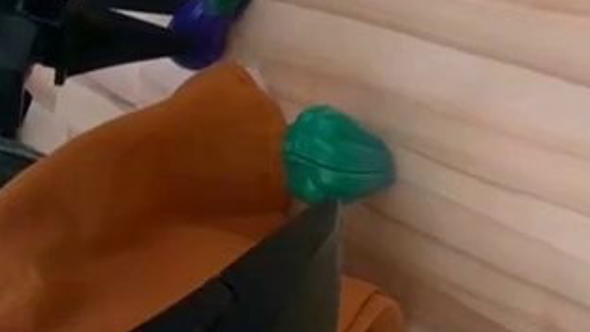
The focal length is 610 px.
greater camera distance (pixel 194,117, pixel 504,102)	Pixel 194,117.
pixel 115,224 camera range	284 mm.
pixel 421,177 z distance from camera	307 mm.
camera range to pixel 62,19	356 mm.
